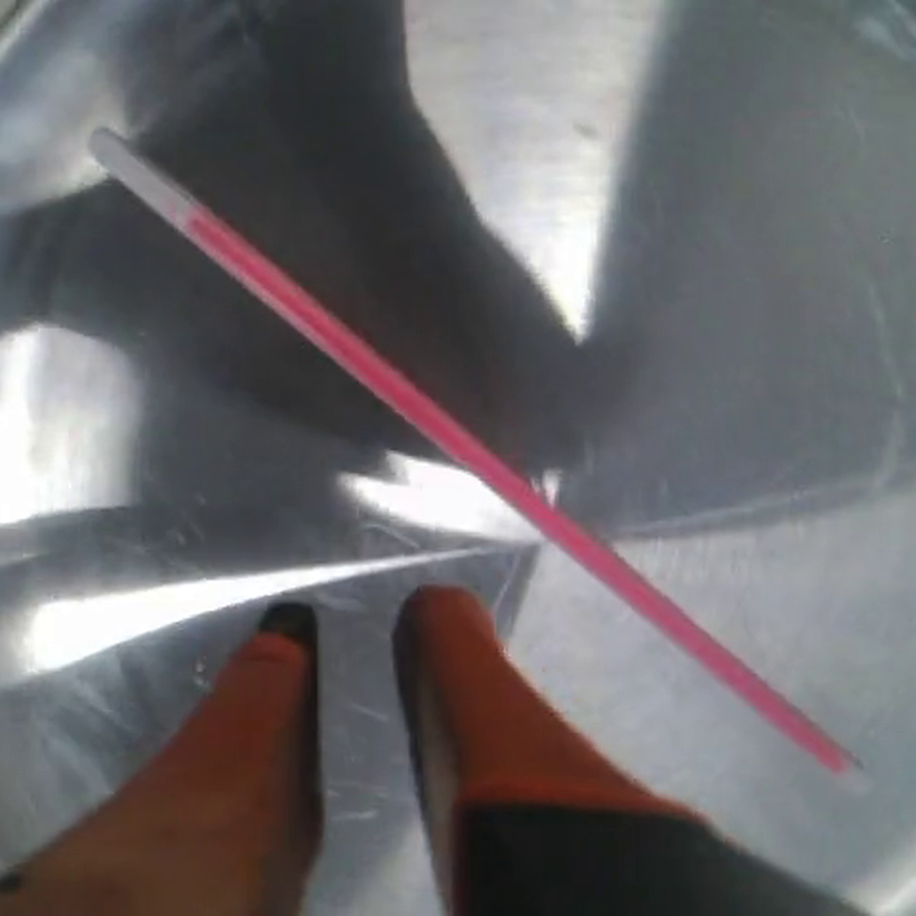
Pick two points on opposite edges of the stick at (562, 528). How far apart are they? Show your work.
True size ≈ 18.9 cm
Edge pixels: (93, 136), (851, 770)
Size in the image = √((851 - 93)² + (770 - 136)²) = 988 px
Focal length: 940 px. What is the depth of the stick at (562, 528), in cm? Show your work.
Depth = focal length × true size / size in the image = 940 × 18.9 / 988 = 18.0 cm
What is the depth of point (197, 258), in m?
0.174
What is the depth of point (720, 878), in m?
0.061
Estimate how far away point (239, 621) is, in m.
0.193
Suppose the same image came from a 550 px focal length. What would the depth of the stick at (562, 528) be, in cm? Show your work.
Depth = focal length × true size / size in the image = 550 × 18.9 / 988 = 10.5 cm
